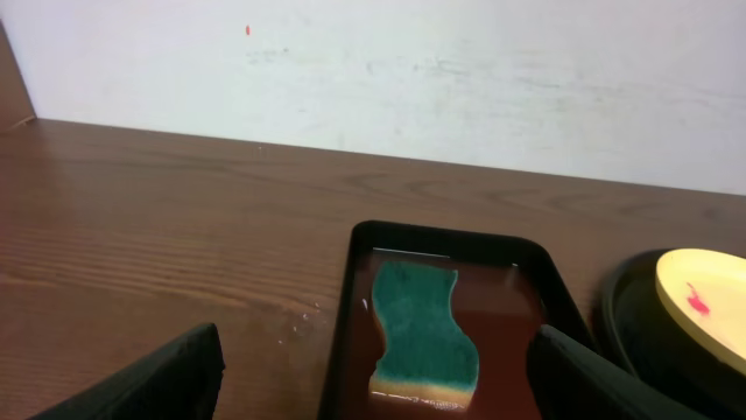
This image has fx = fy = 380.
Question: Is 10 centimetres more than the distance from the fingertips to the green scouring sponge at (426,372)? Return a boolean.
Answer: False

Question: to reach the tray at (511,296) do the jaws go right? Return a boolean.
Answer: True

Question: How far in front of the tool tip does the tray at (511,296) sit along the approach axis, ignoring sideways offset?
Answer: 213 millimetres forward.

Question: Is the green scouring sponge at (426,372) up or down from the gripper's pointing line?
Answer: Down.

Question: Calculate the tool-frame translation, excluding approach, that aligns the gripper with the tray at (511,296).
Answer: 127 millimetres right, 157 millimetres down.

